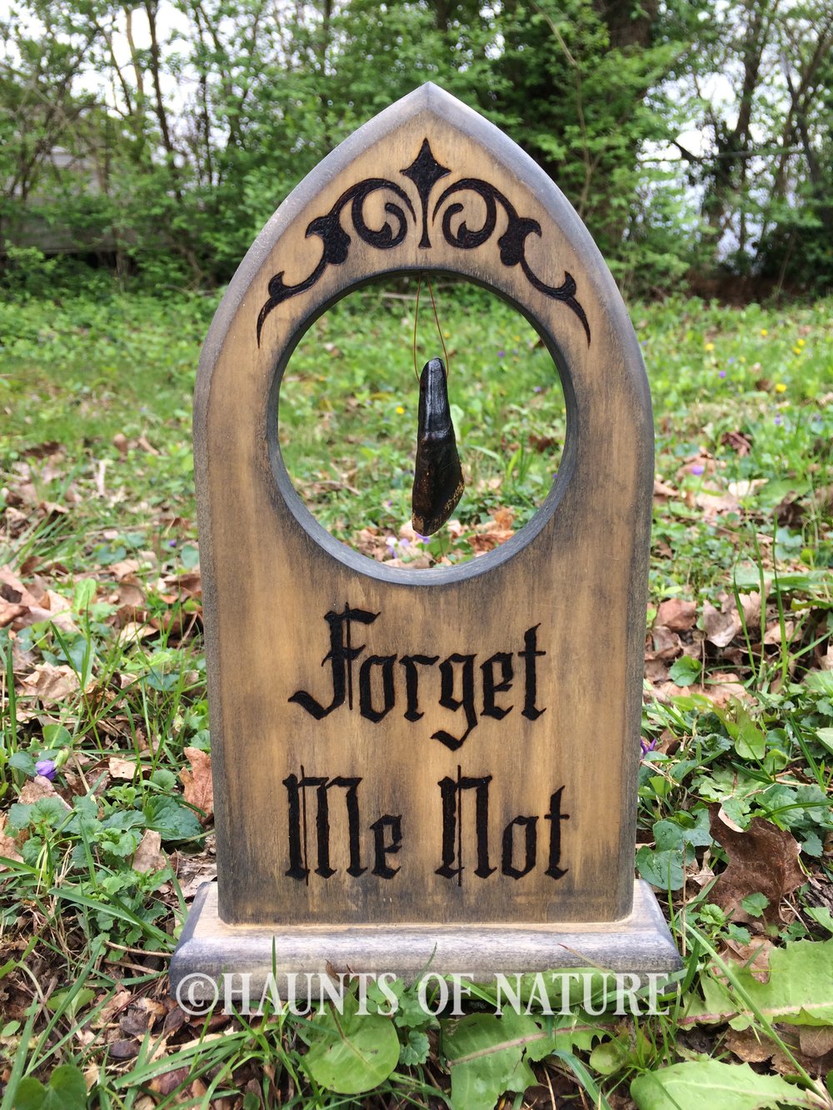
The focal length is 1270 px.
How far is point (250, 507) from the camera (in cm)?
49.1
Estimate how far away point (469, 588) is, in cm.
50.0
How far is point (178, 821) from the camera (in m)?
0.60
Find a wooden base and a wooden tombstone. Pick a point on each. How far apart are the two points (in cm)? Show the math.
Wooden base: pixel (410, 950), depth: about 51.5 cm
Wooden tombstone: pixel (451, 664), depth: about 50.7 cm
Difference in the image plane: about 11.8 cm
Depth difference = 51.5 - 50.7 = 0.8 cm
Distance = sqrt(difference in the image plane^2 + depth difference^2) = sqrt(11.8^2 + 0.8^2) = 11.8 cm
